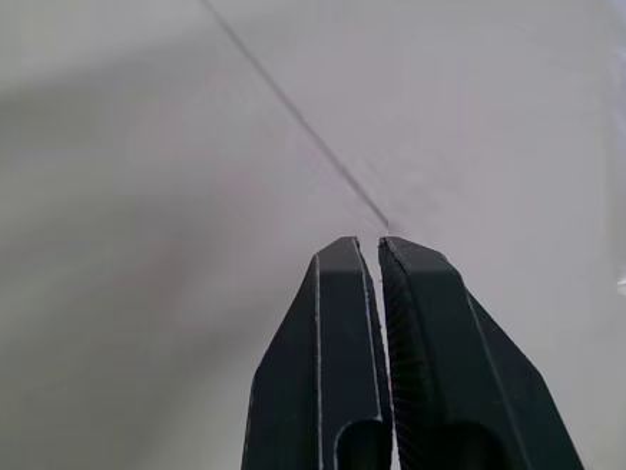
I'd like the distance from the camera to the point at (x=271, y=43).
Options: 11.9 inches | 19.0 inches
11.9 inches
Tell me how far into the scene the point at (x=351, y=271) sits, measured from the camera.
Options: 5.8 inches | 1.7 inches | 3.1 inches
3.1 inches
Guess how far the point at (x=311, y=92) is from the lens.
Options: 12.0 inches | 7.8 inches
12.0 inches
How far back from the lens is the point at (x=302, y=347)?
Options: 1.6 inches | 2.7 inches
2.7 inches
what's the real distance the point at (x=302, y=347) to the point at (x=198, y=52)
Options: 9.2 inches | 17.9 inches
9.2 inches
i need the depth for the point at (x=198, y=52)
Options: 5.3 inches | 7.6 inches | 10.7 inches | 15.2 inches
10.7 inches
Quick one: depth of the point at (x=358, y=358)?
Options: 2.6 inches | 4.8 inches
2.6 inches
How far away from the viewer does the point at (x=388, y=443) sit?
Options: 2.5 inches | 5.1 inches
2.5 inches
